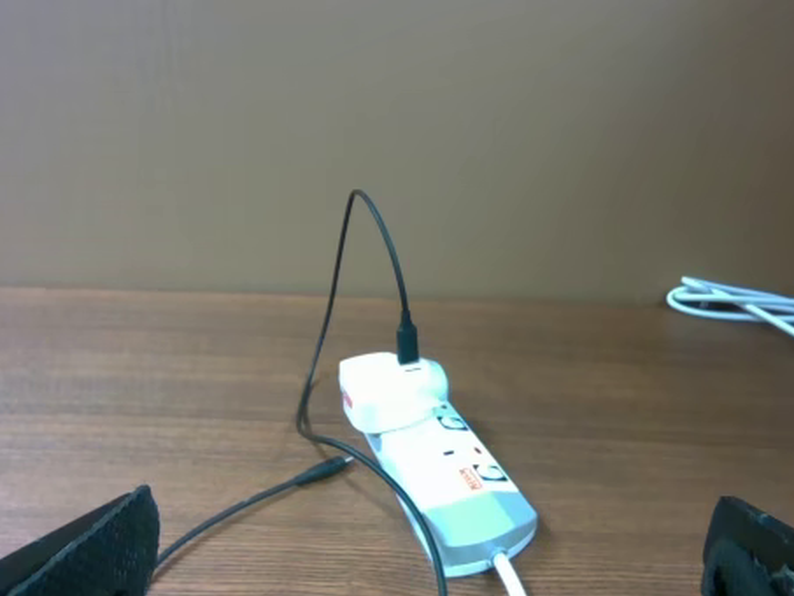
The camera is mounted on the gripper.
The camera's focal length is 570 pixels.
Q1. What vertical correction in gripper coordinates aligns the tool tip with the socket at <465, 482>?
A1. The gripper should go 15.9 cm down.

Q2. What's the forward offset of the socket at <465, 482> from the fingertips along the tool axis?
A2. 19.3 cm from the fingertips.

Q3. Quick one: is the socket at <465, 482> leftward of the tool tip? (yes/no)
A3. no

